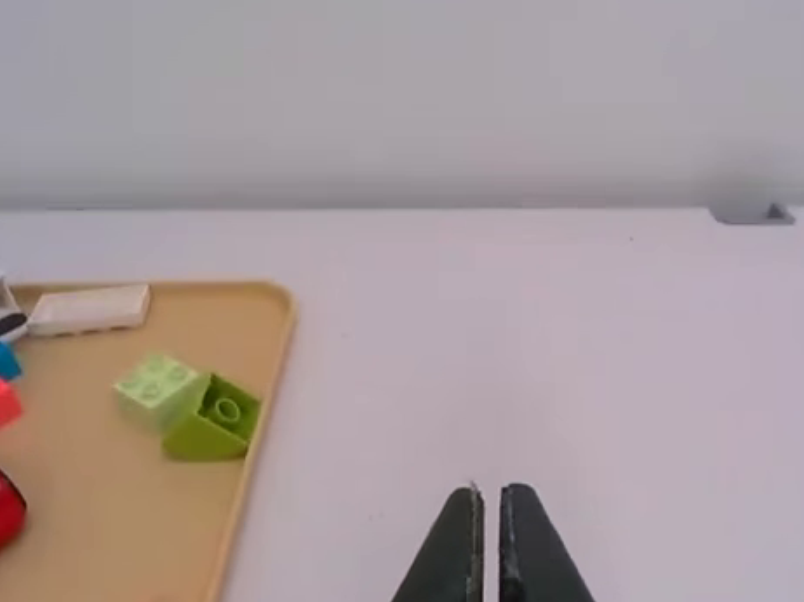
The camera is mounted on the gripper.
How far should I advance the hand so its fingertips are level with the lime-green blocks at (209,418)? Approximately 196mm
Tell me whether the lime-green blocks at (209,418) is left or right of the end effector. Left
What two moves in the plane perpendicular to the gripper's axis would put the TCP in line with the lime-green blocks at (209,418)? 133mm left and 134mm down
